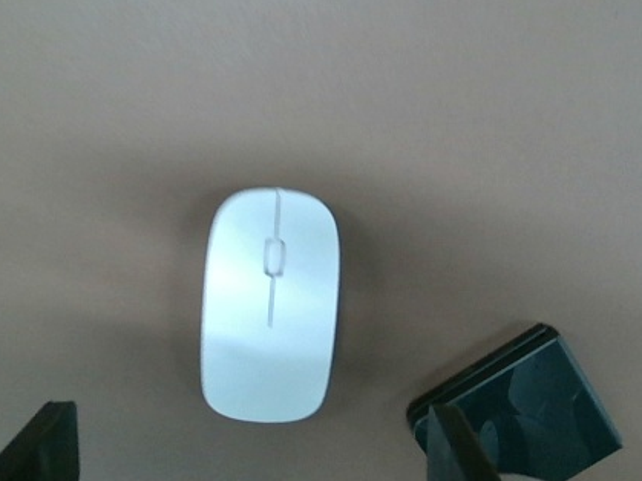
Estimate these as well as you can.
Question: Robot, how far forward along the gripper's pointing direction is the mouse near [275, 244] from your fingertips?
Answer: Estimated 3.8 inches.

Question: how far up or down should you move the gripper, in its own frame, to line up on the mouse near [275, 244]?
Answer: 1.3 inches up in the tool frame.

